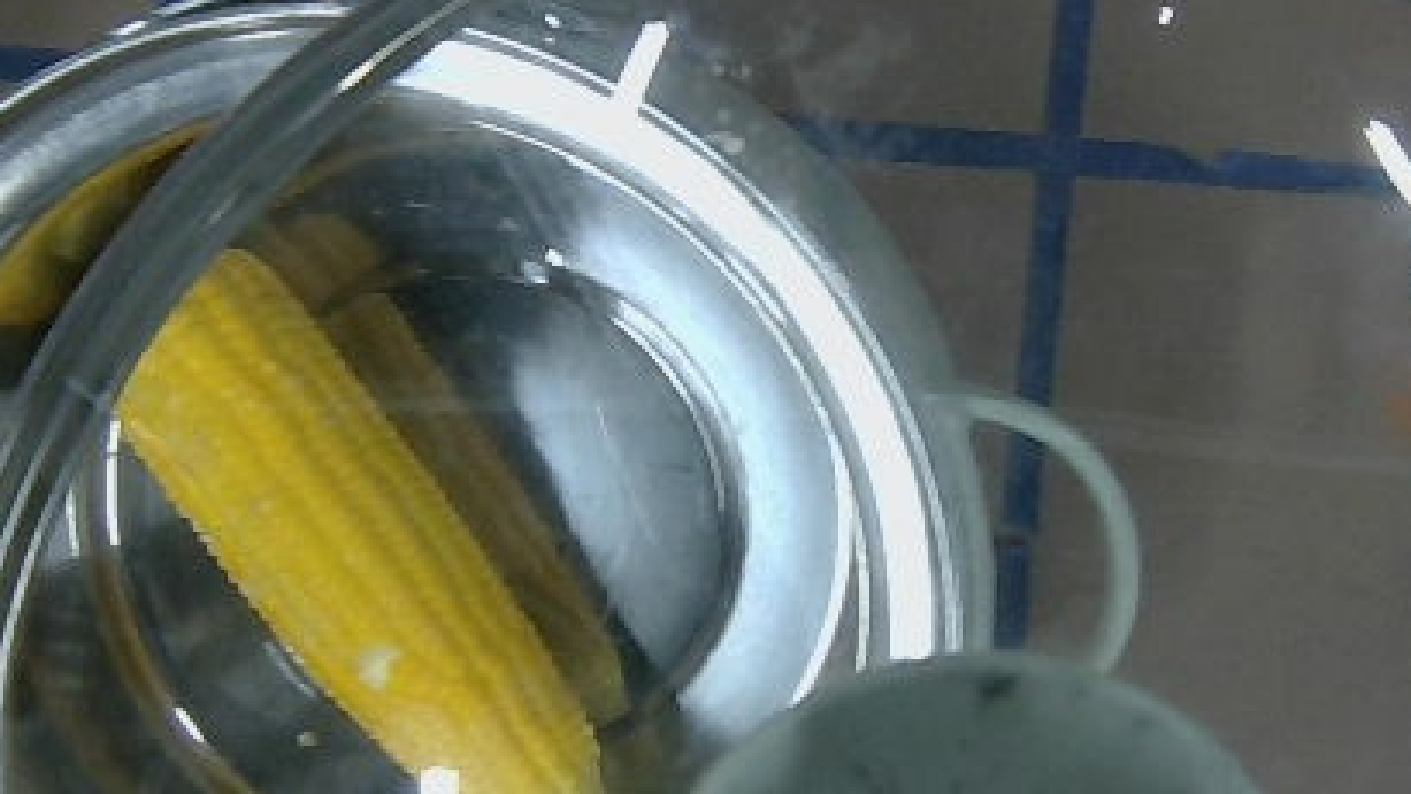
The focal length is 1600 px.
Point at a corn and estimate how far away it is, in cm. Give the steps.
Position in the image: (246, 412)
Edges: (305, 666), (473, 540)
Span in pixels = sqrt((473 - 305)^2 + (666 - 540)^2) = 210 px
Real span ≈ 4.6 cm
Depth = focal length * real span / span in pixels = 1600 * 4.6 / 210 = 35.0 cm
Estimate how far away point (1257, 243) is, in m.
0.42
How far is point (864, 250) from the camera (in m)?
0.30
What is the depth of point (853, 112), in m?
0.42
